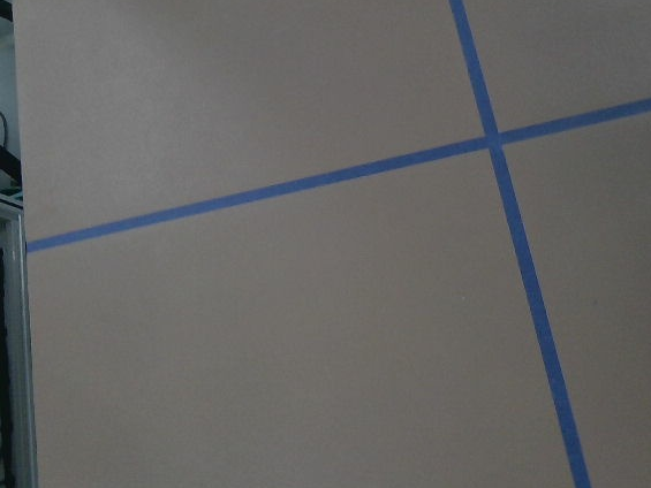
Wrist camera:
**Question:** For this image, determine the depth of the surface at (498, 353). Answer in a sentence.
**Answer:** From the lens, the surface at (498, 353) is about 36.9 cm away.

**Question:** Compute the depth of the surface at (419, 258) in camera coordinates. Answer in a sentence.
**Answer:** The depth of the surface at (419, 258) is 39.2 cm.

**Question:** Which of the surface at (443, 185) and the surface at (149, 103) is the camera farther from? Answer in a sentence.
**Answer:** Looking at the surface at (443, 185) and the surface at (149, 103), the one further back is the surface at (149, 103).

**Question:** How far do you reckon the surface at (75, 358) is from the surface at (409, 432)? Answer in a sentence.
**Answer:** The segment joining the surface at (75, 358) and the surface at (409, 432) has a length of 26.9 cm.

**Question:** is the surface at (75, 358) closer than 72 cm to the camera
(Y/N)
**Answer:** Y

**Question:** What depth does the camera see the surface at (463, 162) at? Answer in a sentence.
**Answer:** Relative to the camera, the surface at (463, 162) sits at a depth of 40.0 cm.

